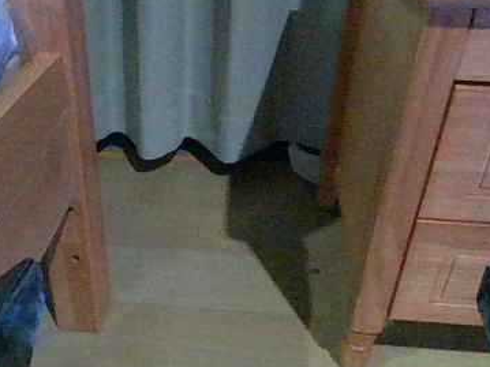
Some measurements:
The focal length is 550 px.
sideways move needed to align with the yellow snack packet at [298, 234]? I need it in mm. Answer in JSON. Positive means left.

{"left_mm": null}

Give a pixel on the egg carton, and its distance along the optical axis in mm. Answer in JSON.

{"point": null, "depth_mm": null}

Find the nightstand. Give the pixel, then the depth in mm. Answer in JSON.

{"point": [416, 122], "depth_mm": 472}

